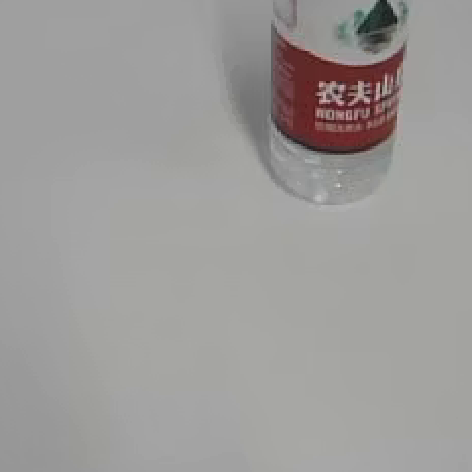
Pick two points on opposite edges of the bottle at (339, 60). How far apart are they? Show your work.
Actual size ≈ 5.8 cm
Edges: (274, 59), (402, 61)
Size in the image = √((402 − 274)² + (61 − 59)²) = 128 px
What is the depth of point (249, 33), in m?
0.591
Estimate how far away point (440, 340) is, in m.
0.447
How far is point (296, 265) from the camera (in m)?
0.470
